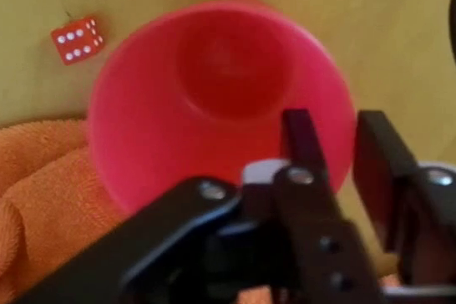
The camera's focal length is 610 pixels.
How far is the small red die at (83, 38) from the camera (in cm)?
23.9
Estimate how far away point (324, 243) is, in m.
0.098
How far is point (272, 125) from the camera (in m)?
0.241
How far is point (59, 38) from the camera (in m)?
0.243
